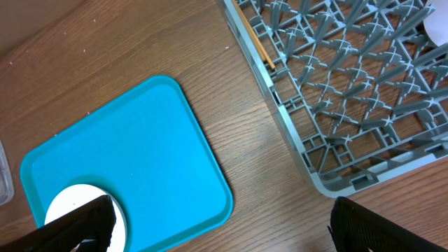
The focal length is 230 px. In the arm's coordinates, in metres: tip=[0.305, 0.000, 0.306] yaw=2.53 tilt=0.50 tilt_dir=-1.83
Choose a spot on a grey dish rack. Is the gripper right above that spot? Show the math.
Grey dish rack: pixel (360, 114)
Where the gripper would land: (256, 152)
Gap right in the image ≈ 0.167 m
Gap up in the image ≈ 0.065 m
Image right, in the arm's axes = (cos(yaw), sin(yaw)) = (cos(2.53), sin(2.53)) = (-0.819, 0.574)
Image up, in the arm's axes = (-sin(yaw), cos(yaw)) = (-0.574, -0.819)
Move = gap right × image right + gap up × image up = 0.167 × (-0.819, 0.574) + 0.065 × (-0.574, -0.819) = (-0.174, 0.043) m
Goal = tip + move = (0.305, 0.000) + (-0.174, 0.043) = (0.131, 0.043) m
Length of the move = √((-0.174)² + 0.043²) = 0.179 m
Lined up (within 0.02 m)? 0.179 ≥ 0.02, so no
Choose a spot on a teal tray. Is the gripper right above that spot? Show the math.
Teal tray: pixel (134, 151)
Where the gripper would land: (256, 152)
Gap right in the image ≈ -0.239 m
Gap up in the image ≈ -0.005 m
Image right, in the arm's axes = (cos(yaw), sin(yaw)) = (cos(2.53), sin(2.53)) = (-0.819, 0.574)
Image up, in the arm's axes = (-sin(yaw), cos(yaw)) = (-0.574, -0.819)
Move = gap right × image right + gap up × image up = -0.239 × (-0.819, 0.574) + (-0.005) × (-0.574, -0.819) = (0.199, -0.133) m
Goal = tip + move = (0.305, 0.000) + (0.199, -0.133) = (0.504, -0.133) m
Length of the move = √(0.199² + (-0.133)²) = 0.239 m
Lined up (within 0.02 m)? 0.239 ≥ 0.02, so no
